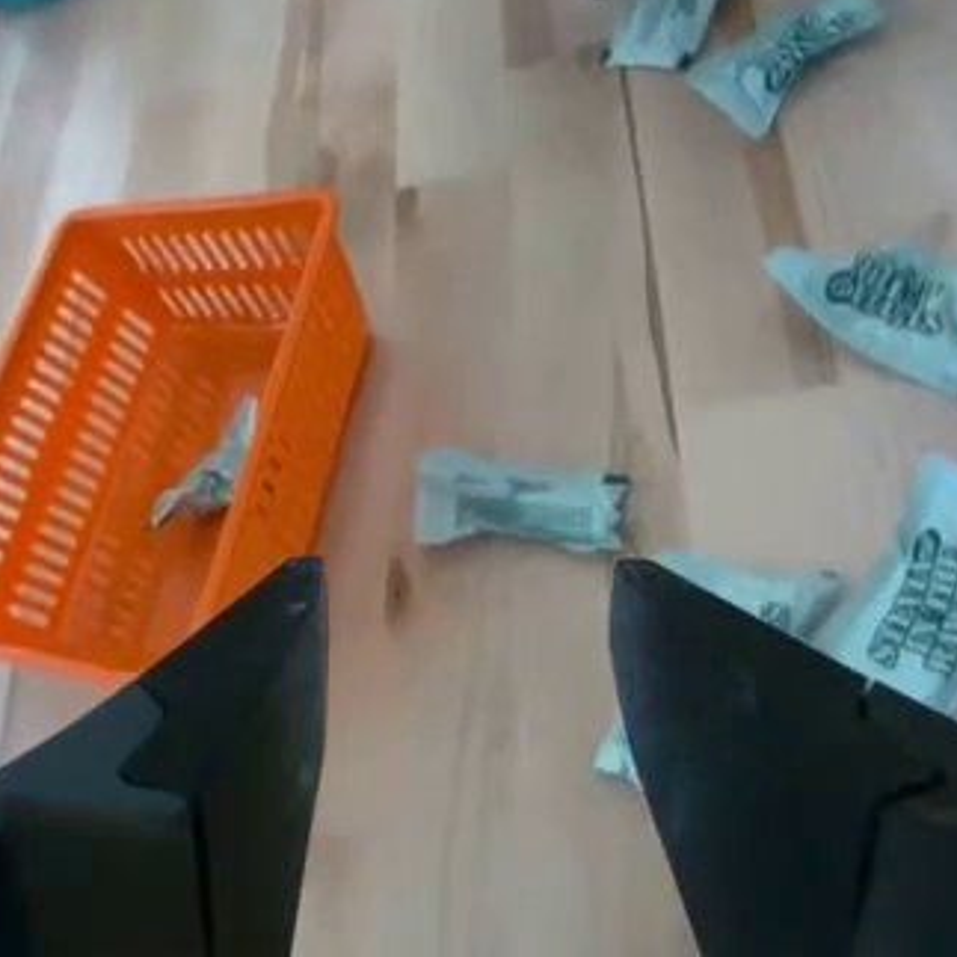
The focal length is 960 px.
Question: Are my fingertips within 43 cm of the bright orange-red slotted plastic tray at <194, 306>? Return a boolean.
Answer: true

